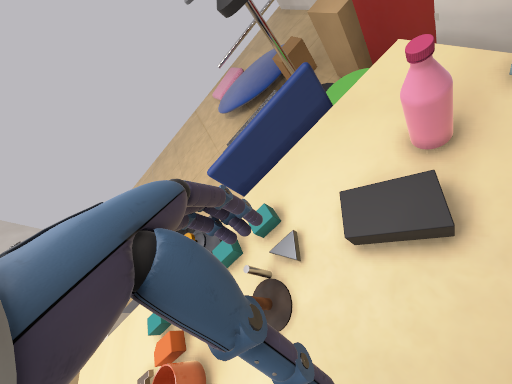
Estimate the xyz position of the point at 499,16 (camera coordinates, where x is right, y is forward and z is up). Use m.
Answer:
(0.523, 0.467, 0.377)

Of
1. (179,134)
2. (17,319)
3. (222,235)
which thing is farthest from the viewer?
(179,134)

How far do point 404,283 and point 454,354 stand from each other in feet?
0.34

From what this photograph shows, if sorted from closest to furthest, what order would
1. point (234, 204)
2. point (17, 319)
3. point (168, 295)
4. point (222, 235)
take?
point (17, 319)
point (168, 295)
point (234, 204)
point (222, 235)

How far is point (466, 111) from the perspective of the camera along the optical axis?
42.2 centimetres

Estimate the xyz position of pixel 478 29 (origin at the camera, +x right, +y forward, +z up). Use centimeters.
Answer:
(52.9, 51.8, 38.6)

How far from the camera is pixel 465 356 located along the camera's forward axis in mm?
303

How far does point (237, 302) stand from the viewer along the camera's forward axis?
9.2 cm

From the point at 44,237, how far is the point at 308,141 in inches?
25.40

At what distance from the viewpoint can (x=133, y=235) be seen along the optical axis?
0.08 m

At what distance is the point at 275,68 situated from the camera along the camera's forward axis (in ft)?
7.18

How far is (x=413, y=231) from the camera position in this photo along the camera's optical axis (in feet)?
1.16

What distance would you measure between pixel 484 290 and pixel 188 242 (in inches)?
17.47

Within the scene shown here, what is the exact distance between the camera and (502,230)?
12.97 inches

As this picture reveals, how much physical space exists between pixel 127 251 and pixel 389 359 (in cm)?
45.4

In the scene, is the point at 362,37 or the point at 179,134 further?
the point at 179,134

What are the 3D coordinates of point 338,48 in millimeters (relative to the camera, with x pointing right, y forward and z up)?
(552, 1457, 960)

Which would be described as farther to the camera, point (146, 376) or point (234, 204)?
point (146, 376)

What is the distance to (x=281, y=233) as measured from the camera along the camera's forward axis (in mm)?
578

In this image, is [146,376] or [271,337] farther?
[146,376]

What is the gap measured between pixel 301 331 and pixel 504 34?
788 millimetres

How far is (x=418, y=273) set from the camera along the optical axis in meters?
0.37

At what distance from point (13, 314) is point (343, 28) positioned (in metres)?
1.65
